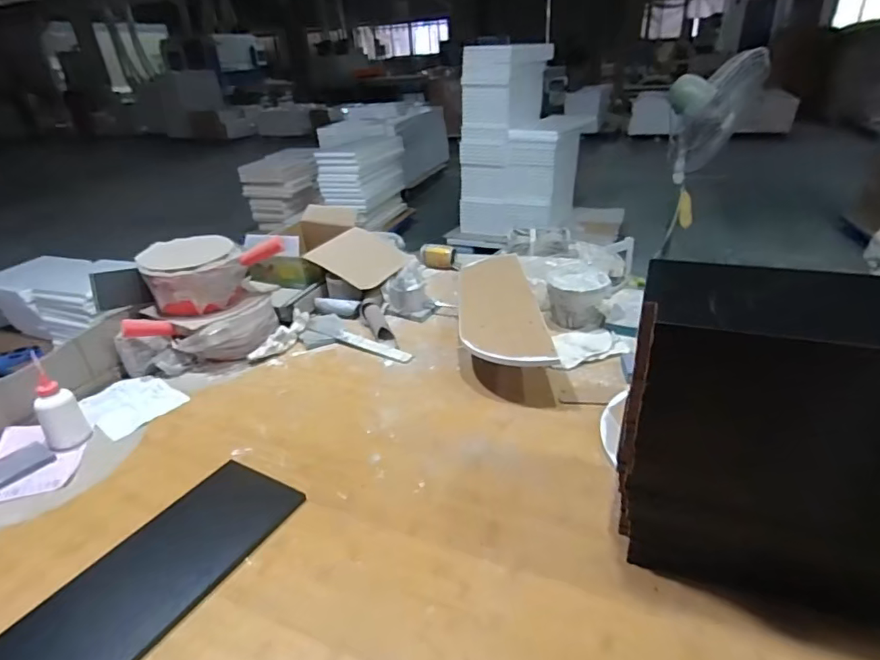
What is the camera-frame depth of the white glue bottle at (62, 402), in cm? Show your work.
Opposite edges: (32, 351), (79, 446)
Real size across the line of sight ≈ 17.8 cm
Size in the image = √((79 - 32)² + (446 - 351)²) = 106 px
Focal length ≈ 510 px
Depth = focal length · real size / size in the image = 510 · 17.8 / 106 = 85.6 cm
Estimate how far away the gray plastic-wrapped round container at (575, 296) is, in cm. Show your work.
Opposite edges: (579, 263), (579, 330)
Real size across the line of sight ≈ 15.0 cm
Size in the image = 330 - 263 = 67 px
Depth = focal length · real size / size in the image = 510 · 15.0 / 67 = 114.2 cm
